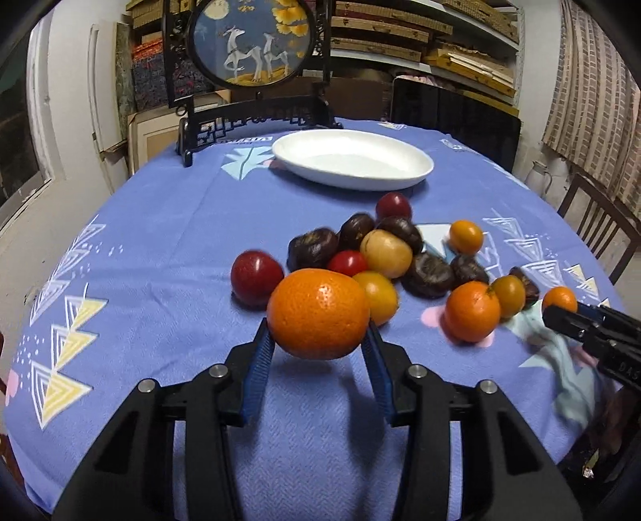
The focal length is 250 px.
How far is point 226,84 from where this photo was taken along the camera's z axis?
395mm

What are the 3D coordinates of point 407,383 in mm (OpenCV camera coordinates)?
(29, 38, 68)

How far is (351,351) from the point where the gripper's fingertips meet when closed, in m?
0.03

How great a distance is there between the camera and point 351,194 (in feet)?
1.01

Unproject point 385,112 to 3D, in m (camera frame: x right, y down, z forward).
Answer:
(0.380, -0.840, 1.148)

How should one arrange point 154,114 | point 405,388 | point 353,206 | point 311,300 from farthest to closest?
point 154,114 > point 353,206 > point 311,300 > point 405,388

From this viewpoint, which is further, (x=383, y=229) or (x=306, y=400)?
(x=383, y=229)

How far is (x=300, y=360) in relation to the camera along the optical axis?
14.4 centimetres

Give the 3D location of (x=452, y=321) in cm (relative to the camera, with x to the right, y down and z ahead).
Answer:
(9.5, 4.0, 15.1)

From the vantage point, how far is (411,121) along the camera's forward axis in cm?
110.8

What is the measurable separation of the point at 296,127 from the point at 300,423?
637 millimetres

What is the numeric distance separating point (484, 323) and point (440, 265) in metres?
0.06

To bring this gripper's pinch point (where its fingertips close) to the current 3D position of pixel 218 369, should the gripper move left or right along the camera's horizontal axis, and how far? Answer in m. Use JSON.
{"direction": "left", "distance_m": 0.033}

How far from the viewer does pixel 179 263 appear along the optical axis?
0.20 meters

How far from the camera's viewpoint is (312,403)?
0.400 feet

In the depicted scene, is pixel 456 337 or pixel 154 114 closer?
pixel 456 337

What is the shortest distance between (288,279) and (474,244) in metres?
0.20

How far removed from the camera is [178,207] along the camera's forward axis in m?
0.28

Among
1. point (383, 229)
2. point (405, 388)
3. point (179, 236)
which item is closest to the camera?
point (405, 388)

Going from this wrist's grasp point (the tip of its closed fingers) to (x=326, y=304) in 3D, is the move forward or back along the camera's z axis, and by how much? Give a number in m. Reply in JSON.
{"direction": "back", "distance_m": 0.034}

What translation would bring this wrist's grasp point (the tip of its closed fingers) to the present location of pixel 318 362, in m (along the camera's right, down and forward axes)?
(0.001, 0.026, 0.013)

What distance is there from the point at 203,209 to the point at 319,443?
274mm

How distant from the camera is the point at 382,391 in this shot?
72 millimetres

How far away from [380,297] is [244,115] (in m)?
0.52

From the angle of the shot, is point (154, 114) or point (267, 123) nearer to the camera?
point (267, 123)

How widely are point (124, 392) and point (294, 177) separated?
323mm

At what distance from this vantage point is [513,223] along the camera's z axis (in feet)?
0.96
